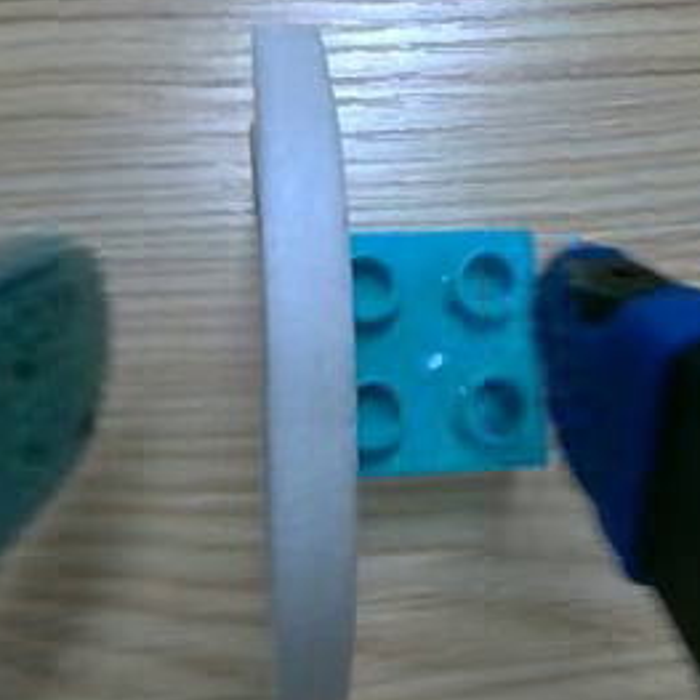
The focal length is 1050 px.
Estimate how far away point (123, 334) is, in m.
0.157
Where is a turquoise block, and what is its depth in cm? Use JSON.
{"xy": [448, 371], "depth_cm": 13.9}
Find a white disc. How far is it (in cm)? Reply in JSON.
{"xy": [296, 137], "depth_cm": 9.0}
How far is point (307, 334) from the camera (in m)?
0.086
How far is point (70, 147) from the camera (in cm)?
16.2
